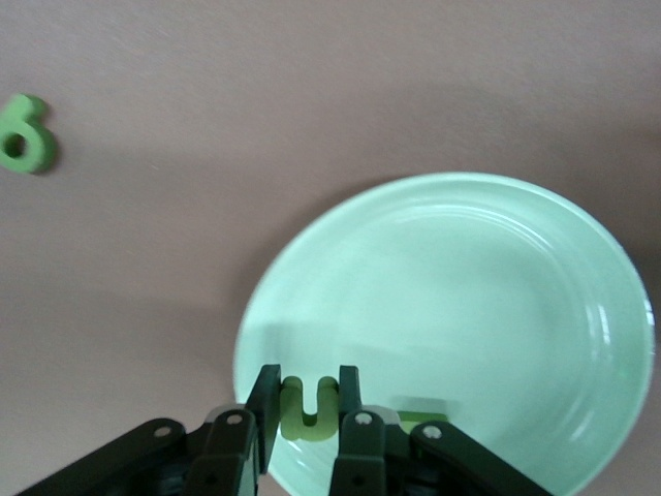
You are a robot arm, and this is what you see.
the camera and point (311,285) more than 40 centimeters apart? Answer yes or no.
no
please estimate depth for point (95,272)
Depth: 20.2 centimeters.
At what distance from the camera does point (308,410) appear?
21.4 centimeters.
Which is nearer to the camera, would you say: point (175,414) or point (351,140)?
Pretty sure it's point (351,140).
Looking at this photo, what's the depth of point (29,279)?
Approximately 20.3 centimeters.
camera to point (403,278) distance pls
Approximately 20.1 centimeters.
